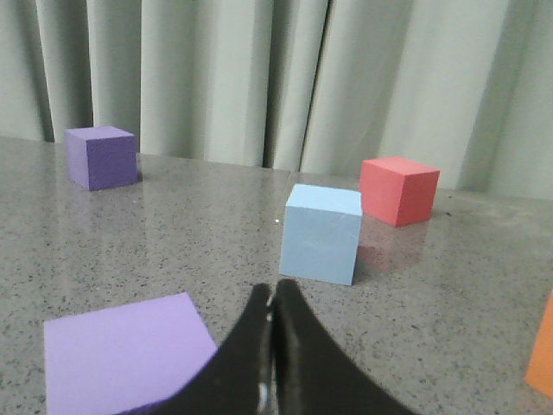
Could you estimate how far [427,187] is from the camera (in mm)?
476

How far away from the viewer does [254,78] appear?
613 mm

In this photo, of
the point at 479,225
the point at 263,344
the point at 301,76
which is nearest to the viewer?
the point at 263,344

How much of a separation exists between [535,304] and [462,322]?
0.256 ft

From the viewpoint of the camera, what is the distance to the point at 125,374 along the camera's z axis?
0.154 meters

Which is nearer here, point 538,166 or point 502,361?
point 502,361

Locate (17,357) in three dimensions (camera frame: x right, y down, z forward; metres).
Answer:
(-0.143, 0.089, 0.239)

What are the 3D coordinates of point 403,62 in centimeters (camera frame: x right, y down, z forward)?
(18.4, -19.0, 60.4)

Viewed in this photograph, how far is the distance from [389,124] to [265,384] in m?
0.609

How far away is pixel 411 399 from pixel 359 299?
0.316ft

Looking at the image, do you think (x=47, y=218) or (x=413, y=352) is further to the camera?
(x=47, y=218)

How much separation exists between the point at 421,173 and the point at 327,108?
19.8 cm

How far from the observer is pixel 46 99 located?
0.691m

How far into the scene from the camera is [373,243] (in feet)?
1.388

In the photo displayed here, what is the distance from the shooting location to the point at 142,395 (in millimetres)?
146

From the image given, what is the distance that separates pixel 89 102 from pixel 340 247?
544 mm

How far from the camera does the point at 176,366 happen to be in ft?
0.526

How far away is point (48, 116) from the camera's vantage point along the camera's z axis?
27.43 inches

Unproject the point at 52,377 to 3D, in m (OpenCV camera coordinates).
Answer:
(-0.077, 0.063, 0.150)

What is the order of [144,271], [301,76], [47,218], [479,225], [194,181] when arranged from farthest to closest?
[301,76] > [194,181] > [479,225] > [47,218] > [144,271]

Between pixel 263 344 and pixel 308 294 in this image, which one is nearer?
pixel 263 344

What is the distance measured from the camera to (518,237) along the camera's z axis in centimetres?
46.9

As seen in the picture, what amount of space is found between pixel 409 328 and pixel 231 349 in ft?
0.801
